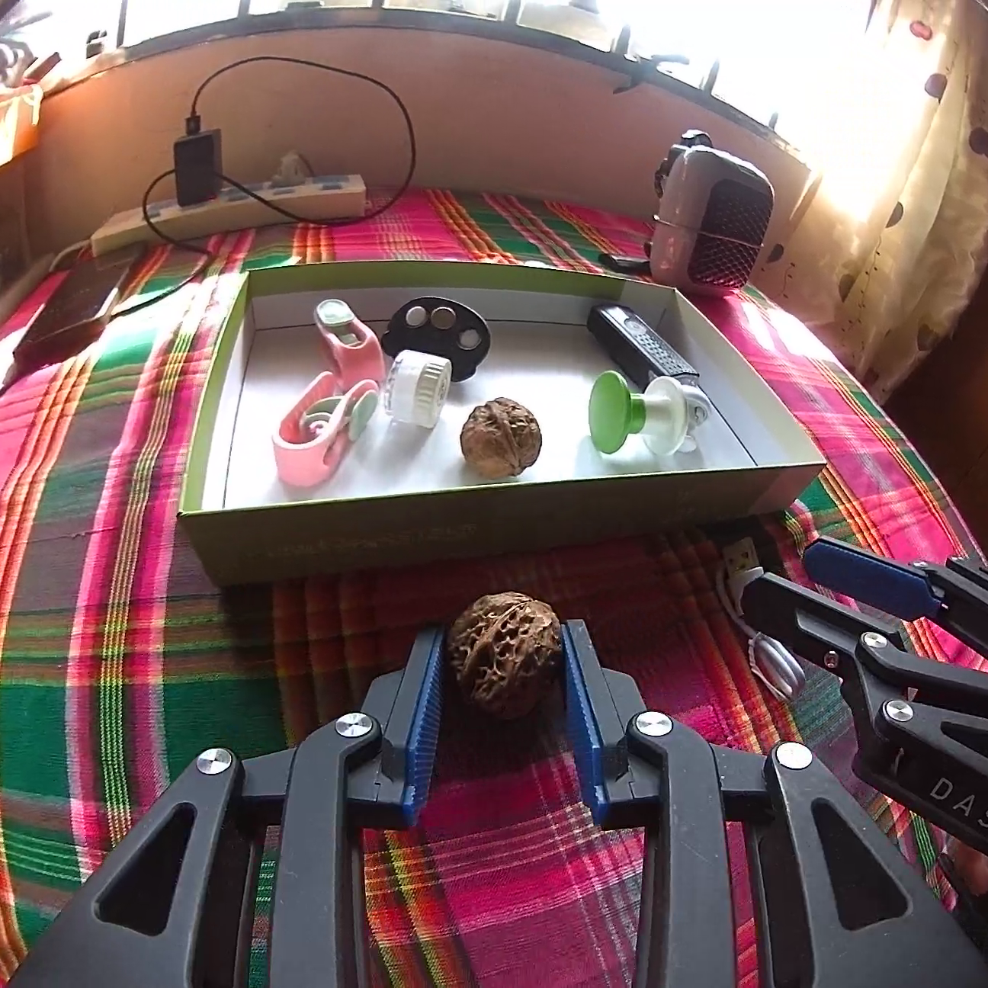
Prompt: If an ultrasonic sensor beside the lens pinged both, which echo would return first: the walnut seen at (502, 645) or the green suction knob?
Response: The walnut.

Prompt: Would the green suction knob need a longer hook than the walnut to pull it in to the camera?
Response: Yes.

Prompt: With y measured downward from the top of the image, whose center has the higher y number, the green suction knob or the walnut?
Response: The walnut.

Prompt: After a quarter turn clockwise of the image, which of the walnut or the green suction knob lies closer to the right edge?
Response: The green suction knob.

